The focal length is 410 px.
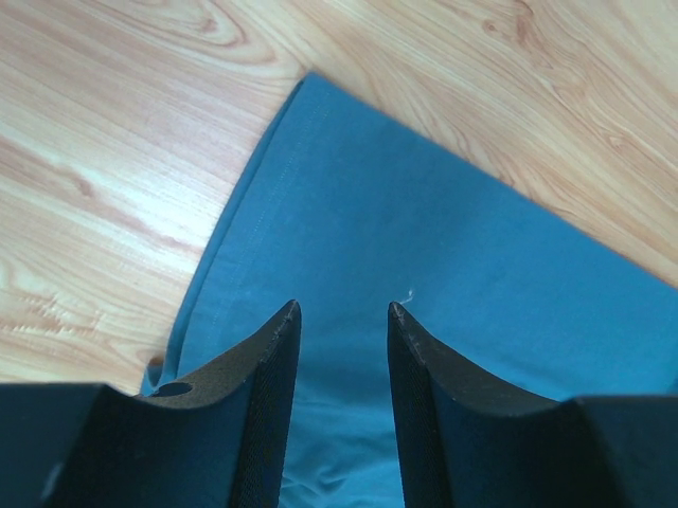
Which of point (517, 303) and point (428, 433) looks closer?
point (428, 433)

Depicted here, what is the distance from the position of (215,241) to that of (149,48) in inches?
4.36

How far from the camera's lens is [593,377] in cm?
34.3

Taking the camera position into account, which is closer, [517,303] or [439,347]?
[439,347]

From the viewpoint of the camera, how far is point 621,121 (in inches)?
10.51

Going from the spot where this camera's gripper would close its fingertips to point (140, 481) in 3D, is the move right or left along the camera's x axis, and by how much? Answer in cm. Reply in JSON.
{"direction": "left", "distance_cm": 1.9}

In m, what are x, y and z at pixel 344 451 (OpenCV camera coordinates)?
(-0.001, 0.155, 0.327)

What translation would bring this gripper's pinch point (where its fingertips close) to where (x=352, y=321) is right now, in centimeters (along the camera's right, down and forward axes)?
(0.5, 2.4, 13.9)

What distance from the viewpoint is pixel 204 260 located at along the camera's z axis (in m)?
0.259

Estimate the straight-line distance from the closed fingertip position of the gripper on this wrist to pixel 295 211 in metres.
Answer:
0.121

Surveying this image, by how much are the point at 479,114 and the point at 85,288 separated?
0.873ft

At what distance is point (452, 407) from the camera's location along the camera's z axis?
60mm

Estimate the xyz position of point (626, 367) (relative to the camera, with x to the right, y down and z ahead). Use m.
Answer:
(0.236, 0.093, 0.344)

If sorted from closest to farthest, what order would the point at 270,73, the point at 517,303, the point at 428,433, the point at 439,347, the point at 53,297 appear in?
the point at 428,433 → the point at 439,347 → the point at 270,73 → the point at 53,297 → the point at 517,303

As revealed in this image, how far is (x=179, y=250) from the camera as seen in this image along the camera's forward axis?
0.836 ft

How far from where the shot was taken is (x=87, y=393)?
33 millimetres

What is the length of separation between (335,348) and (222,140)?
157 mm

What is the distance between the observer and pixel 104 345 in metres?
0.270

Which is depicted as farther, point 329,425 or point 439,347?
point 329,425

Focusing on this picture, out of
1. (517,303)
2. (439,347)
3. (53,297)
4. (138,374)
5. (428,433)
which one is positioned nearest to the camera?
(428,433)

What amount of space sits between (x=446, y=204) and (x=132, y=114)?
0.632ft

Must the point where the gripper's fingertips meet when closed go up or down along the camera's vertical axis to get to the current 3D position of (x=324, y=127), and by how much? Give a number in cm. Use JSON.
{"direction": "up", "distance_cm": 9.6}

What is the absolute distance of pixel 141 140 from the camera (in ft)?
0.752

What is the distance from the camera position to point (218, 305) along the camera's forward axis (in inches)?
10.58

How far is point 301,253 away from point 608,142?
21.6 cm

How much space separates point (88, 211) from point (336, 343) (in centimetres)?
17.6

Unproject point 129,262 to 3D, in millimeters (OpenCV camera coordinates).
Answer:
(-133, 4, 253)
